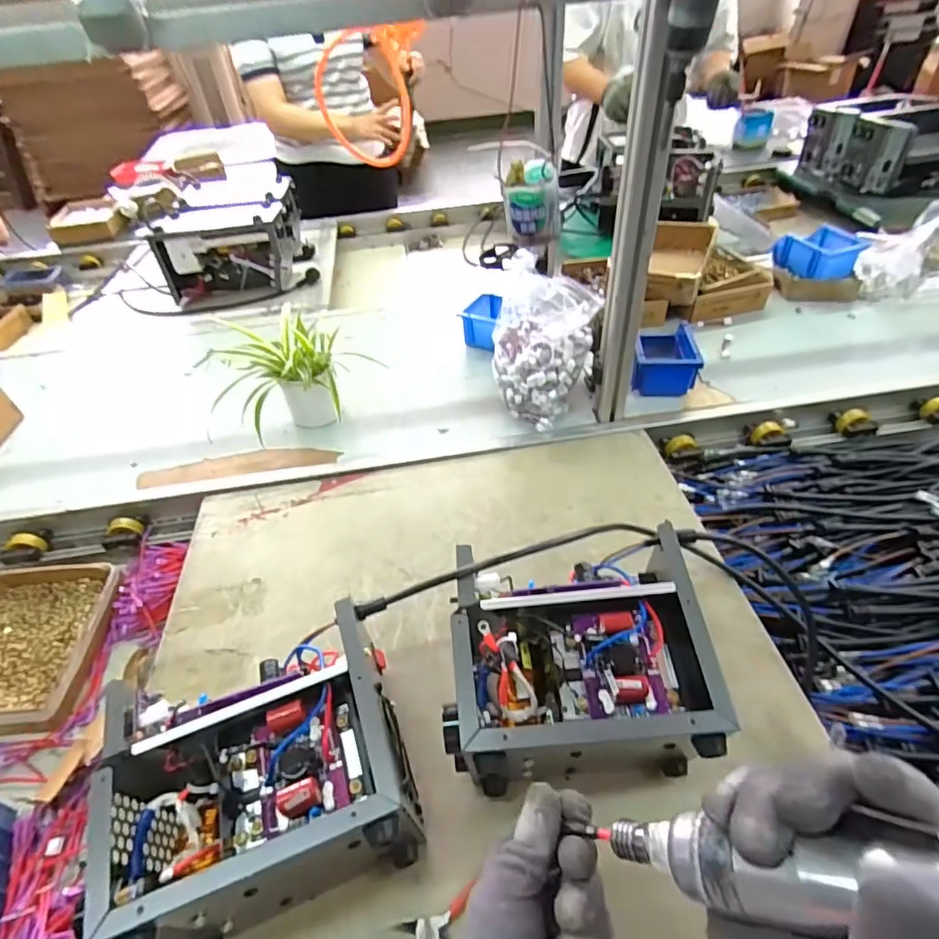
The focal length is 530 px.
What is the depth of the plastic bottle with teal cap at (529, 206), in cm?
60.4
